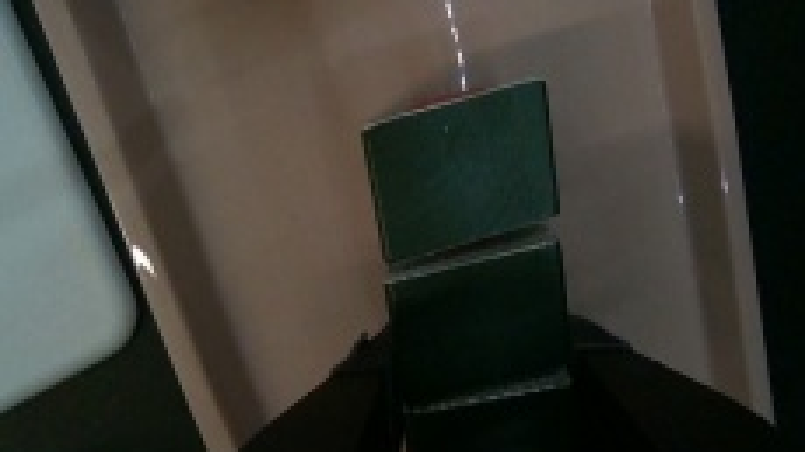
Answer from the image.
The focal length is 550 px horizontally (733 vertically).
The span of the dark green toy sushi roll along its longest direction is 36 mm.
Comparing the flat pink tray with the dark green toy sushi roll, the nearer to the camera is the dark green toy sushi roll.
Measured in 3D, the distance from the flat pink tray at pixel (316, 43) to the dark green toy sushi roll at pixel (467, 183) is 58 mm.
